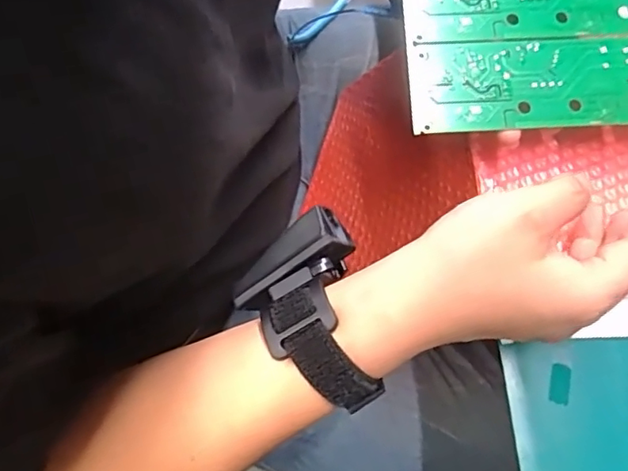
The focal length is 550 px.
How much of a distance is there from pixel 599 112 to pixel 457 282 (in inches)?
6.50

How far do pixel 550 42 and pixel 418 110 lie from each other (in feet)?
0.313

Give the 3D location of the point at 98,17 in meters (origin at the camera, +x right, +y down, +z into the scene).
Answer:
(-0.070, -0.071, 0.176)

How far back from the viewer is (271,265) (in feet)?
1.012

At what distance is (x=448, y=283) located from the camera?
240 mm

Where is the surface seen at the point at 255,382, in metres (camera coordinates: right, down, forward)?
(-0.026, 0.066, 0.261)

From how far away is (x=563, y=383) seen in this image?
0.316 metres

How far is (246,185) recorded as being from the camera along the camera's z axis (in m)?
0.338

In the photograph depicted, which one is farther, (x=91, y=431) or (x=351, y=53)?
(x=351, y=53)

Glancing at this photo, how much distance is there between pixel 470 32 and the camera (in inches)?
12.80

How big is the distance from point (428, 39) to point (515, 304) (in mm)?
177

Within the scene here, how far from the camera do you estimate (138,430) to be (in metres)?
0.263

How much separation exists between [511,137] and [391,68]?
0.533 ft

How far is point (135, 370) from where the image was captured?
0.898 feet

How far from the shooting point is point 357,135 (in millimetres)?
483

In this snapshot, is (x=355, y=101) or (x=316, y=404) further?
(x=355, y=101)

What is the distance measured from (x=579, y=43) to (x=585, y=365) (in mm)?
195

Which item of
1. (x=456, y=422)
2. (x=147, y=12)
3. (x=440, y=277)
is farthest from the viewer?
(x=456, y=422)

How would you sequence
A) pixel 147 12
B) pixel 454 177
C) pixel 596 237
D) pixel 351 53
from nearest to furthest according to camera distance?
1. pixel 147 12
2. pixel 596 237
3. pixel 454 177
4. pixel 351 53

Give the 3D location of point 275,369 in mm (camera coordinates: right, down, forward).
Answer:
(-16, 60, 259)

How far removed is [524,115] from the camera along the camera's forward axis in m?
0.321

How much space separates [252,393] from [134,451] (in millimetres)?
57

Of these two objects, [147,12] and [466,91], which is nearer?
[147,12]
